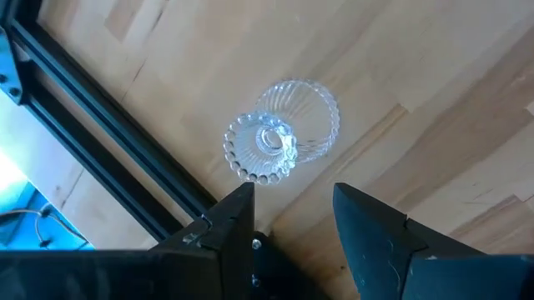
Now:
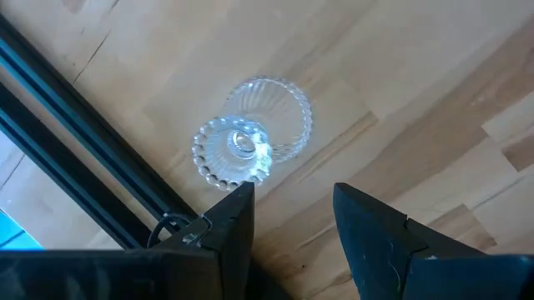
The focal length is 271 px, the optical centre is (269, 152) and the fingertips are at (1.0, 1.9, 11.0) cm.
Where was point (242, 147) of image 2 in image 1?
[270, 144]
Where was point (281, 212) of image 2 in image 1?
[316, 211]
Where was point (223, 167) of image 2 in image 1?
[252, 162]
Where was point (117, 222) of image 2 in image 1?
[161, 226]
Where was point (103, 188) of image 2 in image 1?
[148, 196]
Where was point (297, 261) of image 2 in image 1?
[335, 262]
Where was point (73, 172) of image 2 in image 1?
[123, 181]
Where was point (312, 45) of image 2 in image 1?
[333, 44]
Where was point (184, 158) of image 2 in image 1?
[220, 164]
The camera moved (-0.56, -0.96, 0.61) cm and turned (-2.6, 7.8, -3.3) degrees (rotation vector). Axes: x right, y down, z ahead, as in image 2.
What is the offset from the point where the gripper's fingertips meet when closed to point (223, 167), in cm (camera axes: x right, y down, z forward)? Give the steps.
Same point in image 1: (252, 162)
Lens distortion: small
Without the rotation = (252, 162) rotated by (2.6, -7.8, 3.3) degrees = (214, 148)
Shift in y = 148 - 167 = -19 px
Pixels from centre = 148 - 152 = -4 px
Depth = (focal length × move down - pixels from centre × move ahead) / shift = (271 × (-0.96) - (-4) × 0.61) / (-19) = (-260.16 - (-2.44)) / (-19) = -257.72 / (-19) = 13.6 cm
Right of the camera = (x - centre x) × depth / focal length = (223 - 269) × 13.6 / 271 = -2.3 cm
Down from the camera = (y - centre y) × depth / focal length = (167 - 152) × 13.6 / 271 = 0.8 cm
From the fingertips = (right, down, depth) - fingertips = (-2.3, 0.8, 13.6) - (1.0, 1.9, 11.0) = (-3.3, -1.1, 2.6) cm
Would the fingertips close on that exact spot? no
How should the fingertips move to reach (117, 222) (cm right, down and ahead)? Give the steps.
Same point in image 1: (161, 226)
Lens distortion: small
Without the rotation = (161, 226) rotated by (2.6, -7.8, 3.3) degrees = (113, 210)
Shift in y = 210 - 222 = -12 px
Pixels from centre = 210 - 152 = 58 px
Depth = (focal length × move down - pixels from centre × move ahead) / shift = (271 × (-0.96) - 58 × 0.61) / (-12) = (-260.16 - 35.38) / (-12) = -295.54 / (-12) = 24.6 cm
Right of the camera = (x - centre x) × depth / focal length = (117 - 269) × 24.6 / 271 = -13.8 cm
Down from the camera = (y - centre y) × depth / focal length = (222 - 152) × 24.6 / 271 = 6.4 cm
From the fingertips = (right, down, depth) - fingertips = (-13.8, 6.4, 24.6) - (1.0, 1.9, 11.0) = (-14.8, 4.5, 13.6) cm
Would the fingertips close on that exact spot? no
